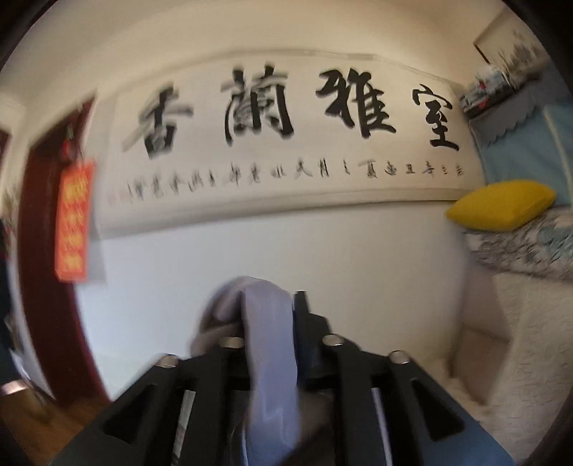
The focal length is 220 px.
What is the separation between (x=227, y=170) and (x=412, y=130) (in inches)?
27.29

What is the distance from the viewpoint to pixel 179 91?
1.969 feet

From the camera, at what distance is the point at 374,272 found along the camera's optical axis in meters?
0.671

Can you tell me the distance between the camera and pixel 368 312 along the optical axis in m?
0.675

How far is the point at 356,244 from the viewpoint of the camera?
2.179ft

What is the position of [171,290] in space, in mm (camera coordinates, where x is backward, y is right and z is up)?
(-647, -357, -154)

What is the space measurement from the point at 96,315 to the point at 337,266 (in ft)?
3.125

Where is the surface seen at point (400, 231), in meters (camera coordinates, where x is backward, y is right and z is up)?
(-0.670, 0.399, 0.039)

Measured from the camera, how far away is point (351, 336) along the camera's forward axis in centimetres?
67.5

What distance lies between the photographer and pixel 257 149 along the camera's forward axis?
628 millimetres

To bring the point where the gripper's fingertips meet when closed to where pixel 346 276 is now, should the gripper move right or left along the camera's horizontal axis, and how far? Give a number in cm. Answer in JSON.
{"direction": "right", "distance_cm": 20.1}

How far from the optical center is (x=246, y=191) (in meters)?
0.635

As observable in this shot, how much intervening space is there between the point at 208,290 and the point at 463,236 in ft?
3.247

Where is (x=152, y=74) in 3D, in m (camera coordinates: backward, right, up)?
(-0.587, -0.524, 0.683)

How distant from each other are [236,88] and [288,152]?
0.992ft

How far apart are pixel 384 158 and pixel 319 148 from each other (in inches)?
9.03

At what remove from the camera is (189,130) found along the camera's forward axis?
61.3 cm

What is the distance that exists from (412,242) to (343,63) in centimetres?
72.8

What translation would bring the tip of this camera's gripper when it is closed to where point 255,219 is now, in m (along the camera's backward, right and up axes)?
(-0.518, -0.076, 0.105)

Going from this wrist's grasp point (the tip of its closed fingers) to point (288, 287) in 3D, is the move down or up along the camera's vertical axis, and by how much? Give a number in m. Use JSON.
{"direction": "down", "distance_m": 0.098}

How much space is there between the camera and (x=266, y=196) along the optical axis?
63.9 centimetres

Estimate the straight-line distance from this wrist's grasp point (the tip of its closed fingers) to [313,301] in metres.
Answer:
0.563
